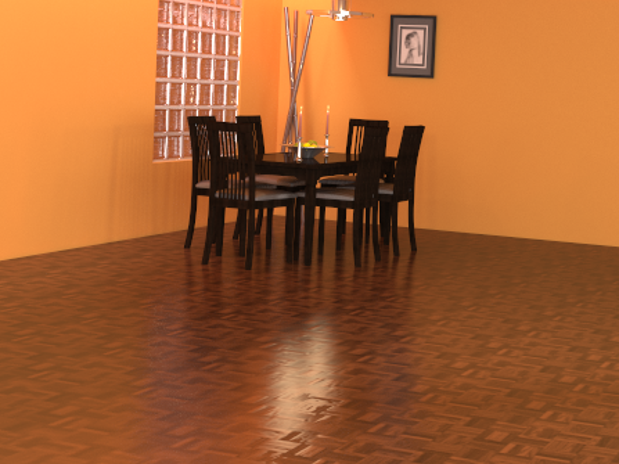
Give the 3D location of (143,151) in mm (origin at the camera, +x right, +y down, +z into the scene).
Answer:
(-1046, -514, 7915)

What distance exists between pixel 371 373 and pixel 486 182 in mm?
4493

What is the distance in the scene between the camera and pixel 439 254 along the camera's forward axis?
303 inches

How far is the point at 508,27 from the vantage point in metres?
8.58

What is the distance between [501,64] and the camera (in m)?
8.63

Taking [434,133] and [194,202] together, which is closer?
[194,202]

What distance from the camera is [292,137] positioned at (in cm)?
943

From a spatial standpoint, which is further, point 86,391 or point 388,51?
point 388,51

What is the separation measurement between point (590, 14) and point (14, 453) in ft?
19.5

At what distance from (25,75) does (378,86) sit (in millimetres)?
3044

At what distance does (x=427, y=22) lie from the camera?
8845 millimetres

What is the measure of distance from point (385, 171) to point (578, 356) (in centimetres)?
323

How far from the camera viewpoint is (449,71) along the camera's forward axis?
882cm

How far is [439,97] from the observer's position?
29.1 feet

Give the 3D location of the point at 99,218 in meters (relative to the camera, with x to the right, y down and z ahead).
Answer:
(-1.26, -0.09, 7.57)

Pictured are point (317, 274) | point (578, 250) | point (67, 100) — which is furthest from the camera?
point (578, 250)

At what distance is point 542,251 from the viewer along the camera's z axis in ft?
26.2

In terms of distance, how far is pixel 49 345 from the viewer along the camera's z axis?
15.7 ft

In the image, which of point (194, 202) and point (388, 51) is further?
point (388, 51)

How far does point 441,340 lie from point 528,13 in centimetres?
408

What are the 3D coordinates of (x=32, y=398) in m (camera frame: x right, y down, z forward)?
(-0.87, 0.52, 4.03)

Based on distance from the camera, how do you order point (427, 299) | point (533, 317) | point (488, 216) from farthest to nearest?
point (488, 216) → point (427, 299) → point (533, 317)

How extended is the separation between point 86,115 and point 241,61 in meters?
1.83
